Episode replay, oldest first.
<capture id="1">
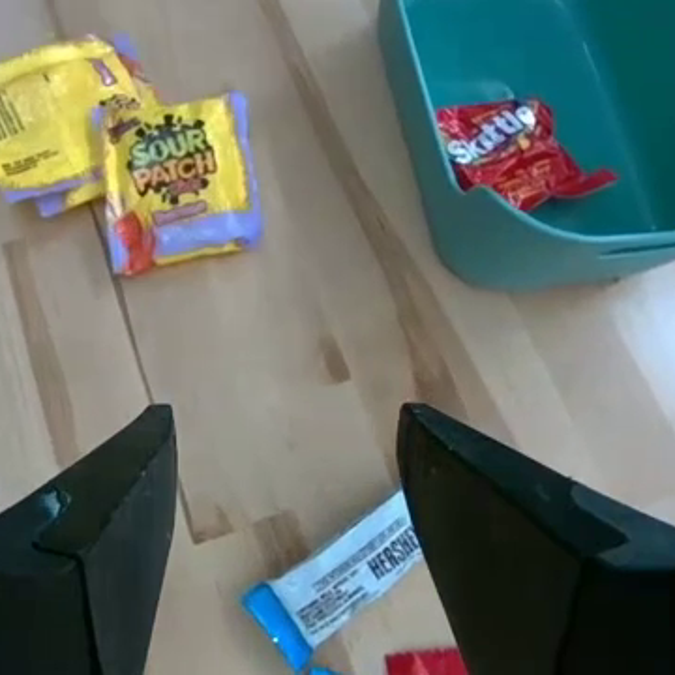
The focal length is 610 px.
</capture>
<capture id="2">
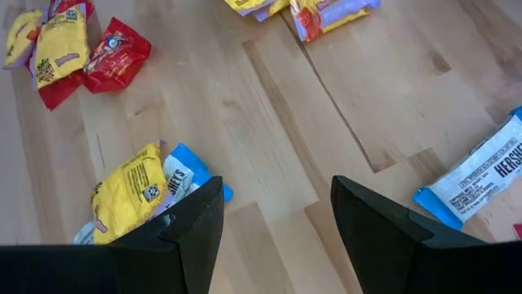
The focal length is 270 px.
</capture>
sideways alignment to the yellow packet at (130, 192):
Left: 10.8 centimetres
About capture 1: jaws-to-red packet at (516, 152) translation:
Right: 11.9 centimetres; up: 3.5 centimetres; forward: 20.9 centimetres
